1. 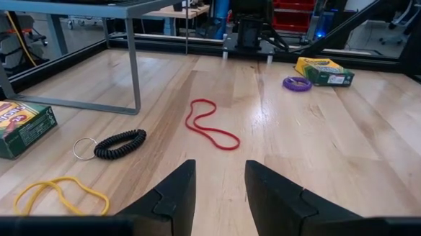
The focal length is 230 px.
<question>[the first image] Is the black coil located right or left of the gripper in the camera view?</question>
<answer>left</answer>
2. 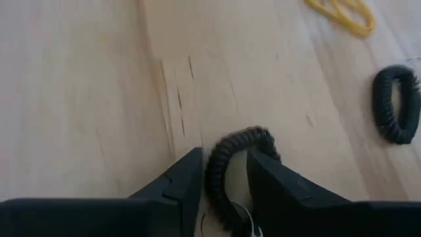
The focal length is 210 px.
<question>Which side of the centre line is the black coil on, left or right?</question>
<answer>right</answer>
